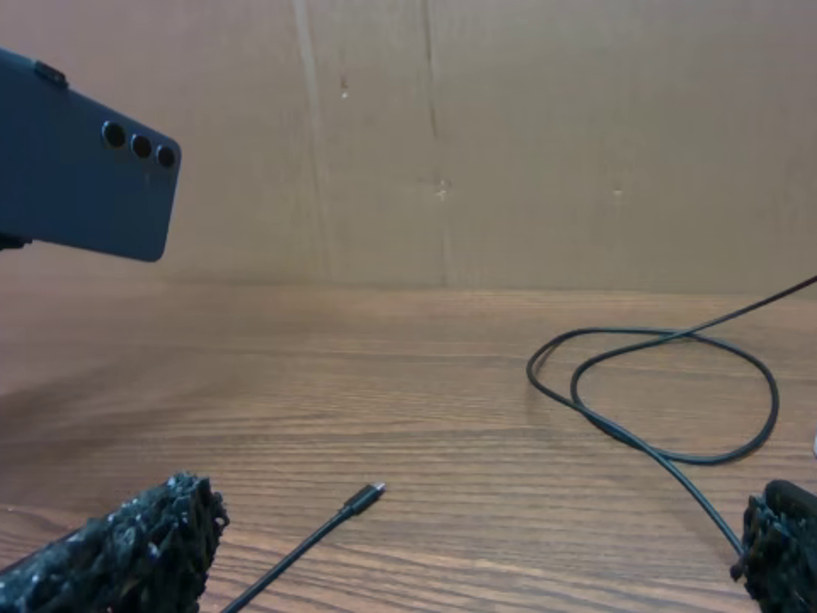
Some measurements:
Guess how far the phone at (65, 169) is from the lens.
26.5 centimeters or so.
Along the gripper's own up/down axis, how far is the phone at (65, 169) from the gripper's pointing line?
Approximately 2.1 centimeters up.
Looking at the image, how far left or right of the fingertips is the phone at (65, 169)?
Maybe 20.7 centimeters to the left.
